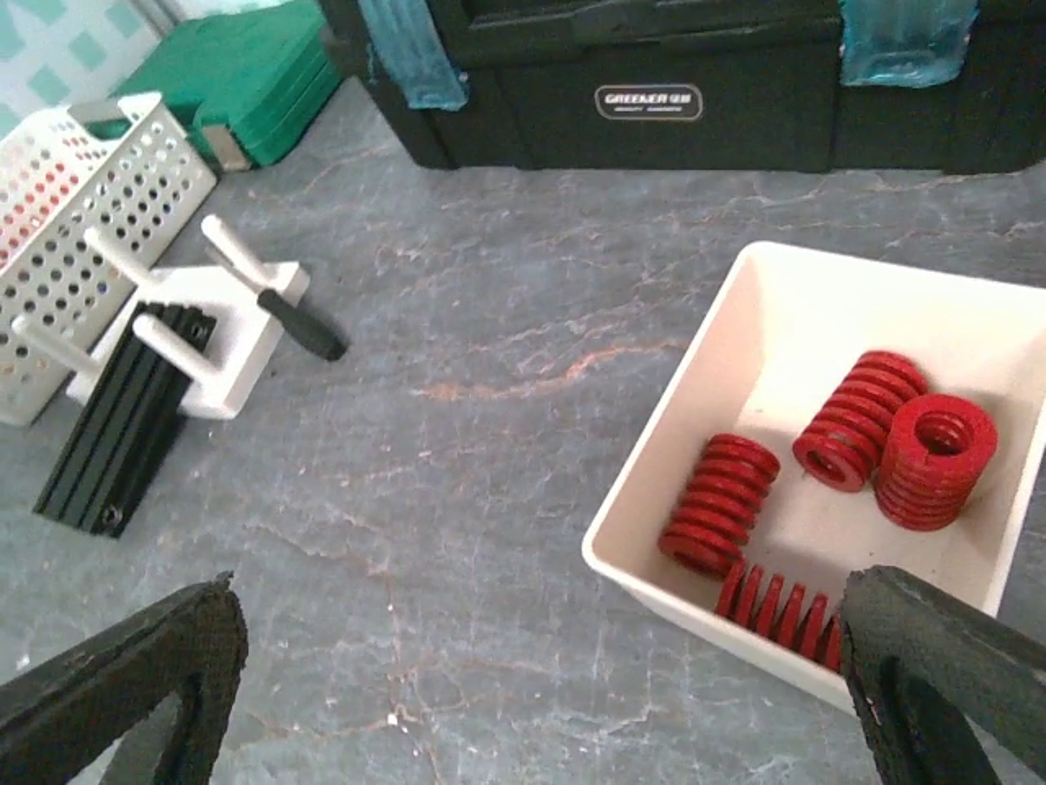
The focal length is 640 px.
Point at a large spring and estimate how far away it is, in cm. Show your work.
Pixel: (837, 448)
Endpoints: (818, 478), (907, 358)
Size in pixels = sqrt((907 - 818)^2 + (478 - 358)^2) = 149 px
True size: about 5.7 cm
Distance from the camera = focal length * true size / size in pixels = 640 * 5.7 / 149 = 24.5 cm
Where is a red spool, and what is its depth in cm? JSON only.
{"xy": [942, 442], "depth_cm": 21.5}
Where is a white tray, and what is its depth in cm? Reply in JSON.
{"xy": [790, 322], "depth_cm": 26.7}
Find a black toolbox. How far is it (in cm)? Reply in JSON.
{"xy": [576, 82], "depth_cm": 34.9}
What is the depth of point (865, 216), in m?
0.32
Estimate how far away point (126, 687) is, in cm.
7.2
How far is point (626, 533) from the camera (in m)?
0.23
